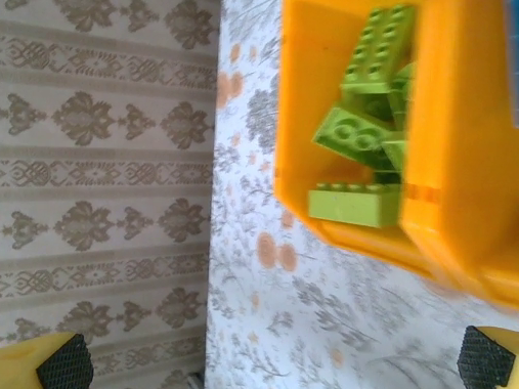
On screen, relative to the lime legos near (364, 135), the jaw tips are lower.
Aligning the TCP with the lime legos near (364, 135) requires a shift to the right.
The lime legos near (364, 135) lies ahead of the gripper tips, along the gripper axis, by 0.183 metres.
